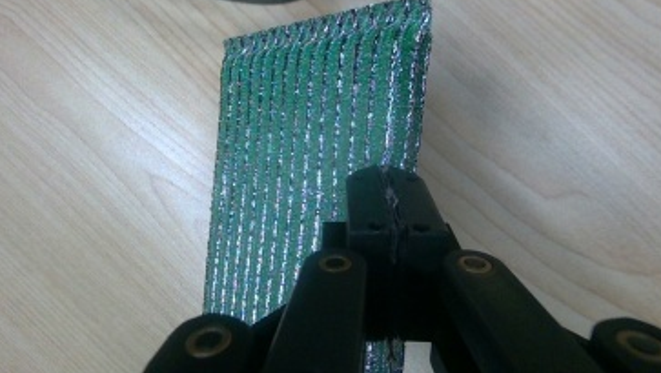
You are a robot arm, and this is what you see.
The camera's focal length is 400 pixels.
**Question:** I'm trying to figure out how much farther back the surface at (630, 59) is than the surface at (499, 315). Any idea? Answer in a sentence.
**Answer:** The additional distance from the camera to the surface at (630, 59), beyond the surface at (499, 315), is 11.4 centimetres.

**Question:** distance camera the surface at (385, 33)
Answer in a sentence.
**Answer:** The camera is separated from the surface at (385, 33) by 11.5 centimetres.

**Question:** What's the distance to the surface at (213, 97) from the camera position? Answer in a sentence.
**Answer:** The camera sees the surface at (213, 97) at a depth of 18.9 centimetres.

**Question:** depth from camera for the surface at (124, 312)
Answer in a sentence.
**Answer:** From where the picture was taken, the surface at (124, 312) is about 19.5 centimetres away.

**Question:** Between the surface at (124, 312) and the surface at (499, 315), what's the distance? Answer in a sentence.
**Answer:** The Euclidean distance from the surface at (124, 312) to the surface at (499, 315) measures 19.0 centimetres.

**Question:** What is the depth value of the surface at (370, 159)? Answer in a sentence.
**Answer:** The image puts the surface at (370, 159) at a depth of 12.0 centimetres.

